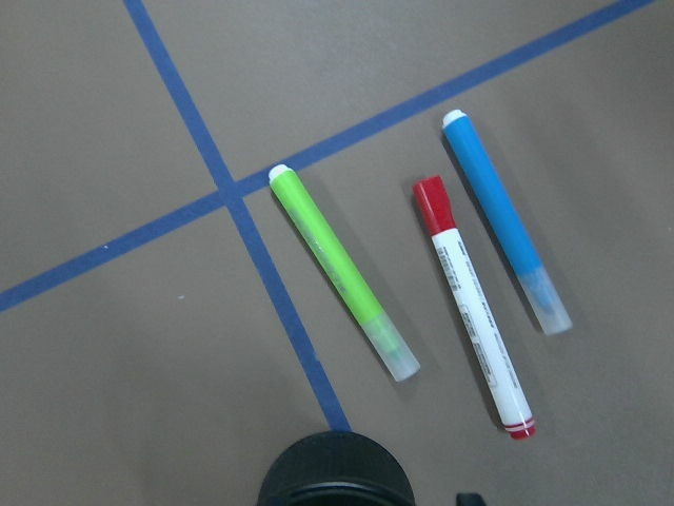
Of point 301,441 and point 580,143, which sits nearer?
point 301,441

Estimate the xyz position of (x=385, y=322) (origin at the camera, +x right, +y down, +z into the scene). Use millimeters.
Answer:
(26, 36, 261)

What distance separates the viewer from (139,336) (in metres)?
0.27

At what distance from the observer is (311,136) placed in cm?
28.5

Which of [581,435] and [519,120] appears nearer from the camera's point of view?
[581,435]

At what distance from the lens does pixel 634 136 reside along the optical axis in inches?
11.32

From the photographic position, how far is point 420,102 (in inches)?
11.38

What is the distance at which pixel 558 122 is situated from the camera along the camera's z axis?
288mm

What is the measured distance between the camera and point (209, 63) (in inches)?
11.43

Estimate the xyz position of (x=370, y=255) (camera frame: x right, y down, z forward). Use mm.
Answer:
(19, 0, 276)

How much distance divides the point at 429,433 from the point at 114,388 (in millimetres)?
171

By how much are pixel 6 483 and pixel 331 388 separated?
0.583ft

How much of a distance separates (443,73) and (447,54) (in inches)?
0.49

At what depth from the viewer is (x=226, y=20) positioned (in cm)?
29.4

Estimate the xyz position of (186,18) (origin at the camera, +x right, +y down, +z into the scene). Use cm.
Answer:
(-9.0, -14.2, 29.4)

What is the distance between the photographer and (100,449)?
259 mm

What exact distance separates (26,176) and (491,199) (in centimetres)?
26.3

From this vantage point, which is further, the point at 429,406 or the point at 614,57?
the point at 614,57

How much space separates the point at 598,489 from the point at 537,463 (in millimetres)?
35

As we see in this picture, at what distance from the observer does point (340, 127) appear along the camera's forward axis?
0.939 feet

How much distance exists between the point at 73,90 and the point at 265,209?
13.5 centimetres
